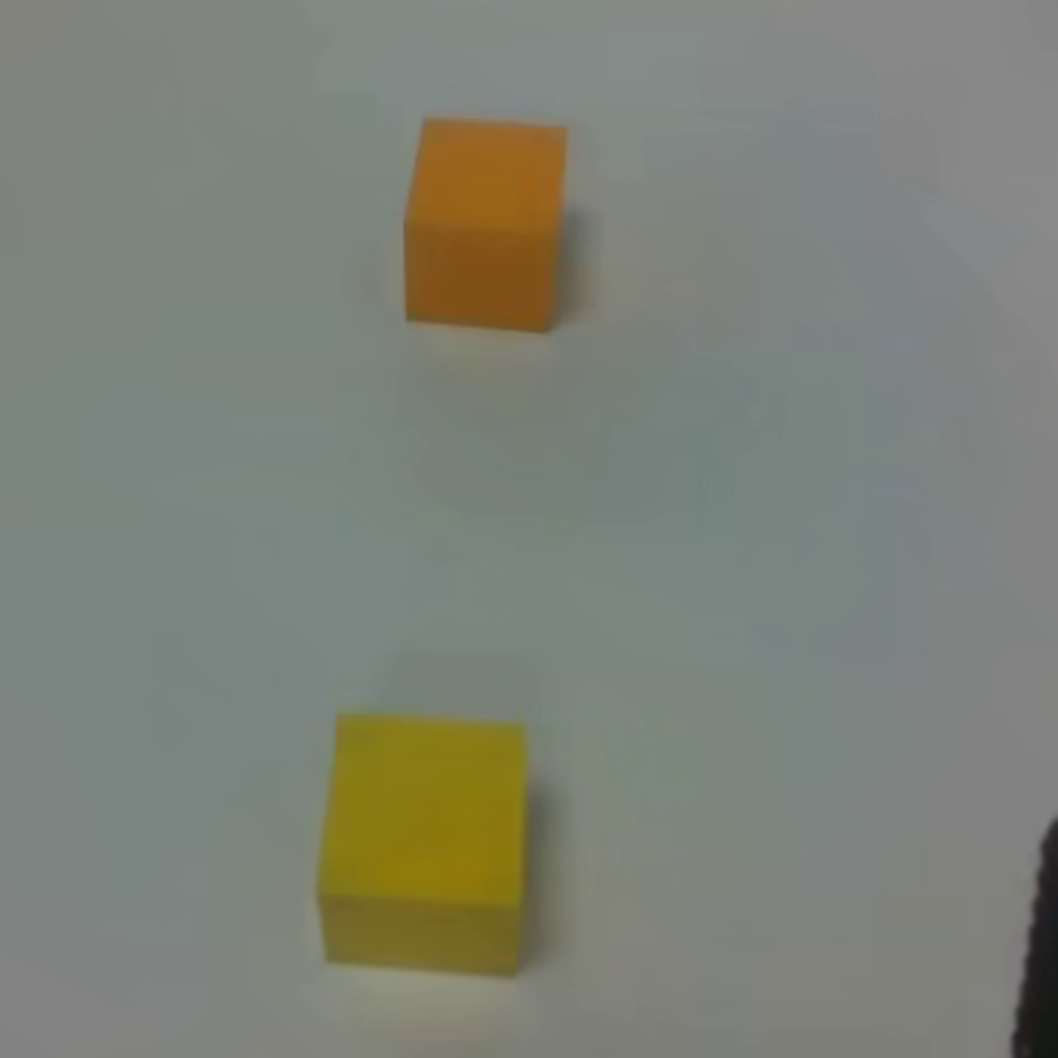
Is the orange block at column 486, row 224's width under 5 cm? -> yes
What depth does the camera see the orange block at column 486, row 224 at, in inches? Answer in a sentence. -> The orange block at column 486, row 224 appears at a camera distance of 14.6 in.
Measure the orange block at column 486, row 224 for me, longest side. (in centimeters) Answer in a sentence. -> The longest measurement of the orange block at column 486, row 224 is around 4.6 cm.
